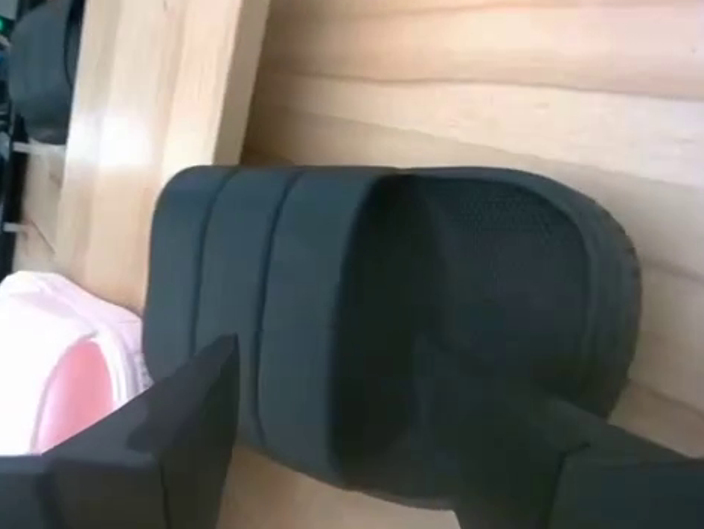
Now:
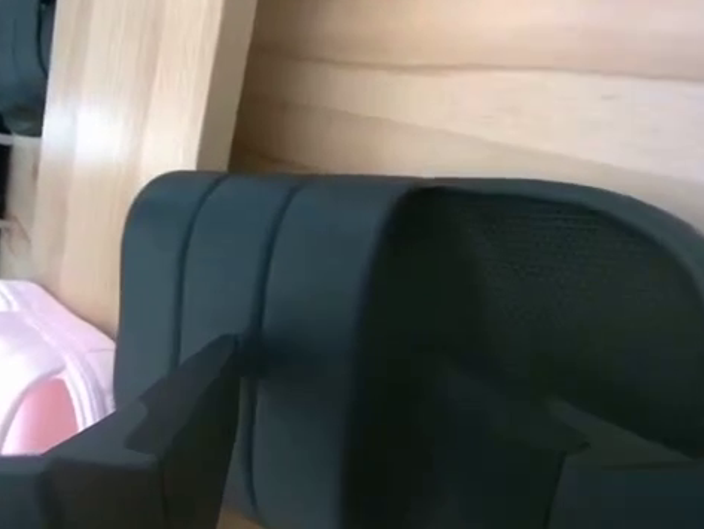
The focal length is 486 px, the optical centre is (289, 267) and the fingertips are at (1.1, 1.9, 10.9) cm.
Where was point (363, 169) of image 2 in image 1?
[353, 162]
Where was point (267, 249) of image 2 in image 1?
[270, 232]
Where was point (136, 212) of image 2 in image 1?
[162, 202]
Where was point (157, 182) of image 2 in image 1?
[179, 176]
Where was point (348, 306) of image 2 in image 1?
[332, 283]
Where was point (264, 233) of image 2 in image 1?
[268, 217]
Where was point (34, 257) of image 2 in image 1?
[59, 254]
